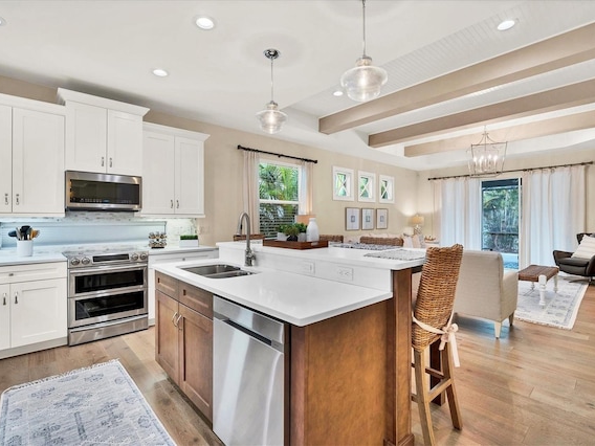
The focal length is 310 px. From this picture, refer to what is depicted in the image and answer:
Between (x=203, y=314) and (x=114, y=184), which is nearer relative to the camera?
(x=203, y=314)

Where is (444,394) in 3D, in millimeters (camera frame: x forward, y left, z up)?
(2373, -1127, -1312)

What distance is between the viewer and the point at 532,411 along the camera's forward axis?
2164 millimetres

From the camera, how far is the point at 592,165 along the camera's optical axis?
21.8 ft

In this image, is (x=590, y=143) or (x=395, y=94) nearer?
(x=395, y=94)

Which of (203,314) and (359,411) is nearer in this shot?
(359,411)

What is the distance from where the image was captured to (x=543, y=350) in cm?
316

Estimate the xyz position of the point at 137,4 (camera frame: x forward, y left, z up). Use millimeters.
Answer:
(2172, 1124, 1536)

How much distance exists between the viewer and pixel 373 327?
1.67 m

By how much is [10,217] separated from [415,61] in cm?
470

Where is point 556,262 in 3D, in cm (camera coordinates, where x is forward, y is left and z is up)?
(639, -534, -81)

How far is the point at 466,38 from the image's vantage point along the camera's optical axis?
3045 millimetres

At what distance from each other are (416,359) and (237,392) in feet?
3.42

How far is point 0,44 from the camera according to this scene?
2665mm

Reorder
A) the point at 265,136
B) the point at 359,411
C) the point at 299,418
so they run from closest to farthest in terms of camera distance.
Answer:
the point at 299,418
the point at 359,411
the point at 265,136

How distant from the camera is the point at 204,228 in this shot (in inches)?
185

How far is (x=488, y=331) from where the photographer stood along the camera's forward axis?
3709 mm

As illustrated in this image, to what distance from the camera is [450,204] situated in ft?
28.6

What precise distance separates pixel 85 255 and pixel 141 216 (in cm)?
83

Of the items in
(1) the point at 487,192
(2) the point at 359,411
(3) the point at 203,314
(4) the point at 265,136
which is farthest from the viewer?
(1) the point at 487,192

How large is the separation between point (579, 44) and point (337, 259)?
123 inches

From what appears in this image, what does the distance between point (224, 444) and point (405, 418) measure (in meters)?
1.07

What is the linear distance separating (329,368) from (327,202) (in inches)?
212
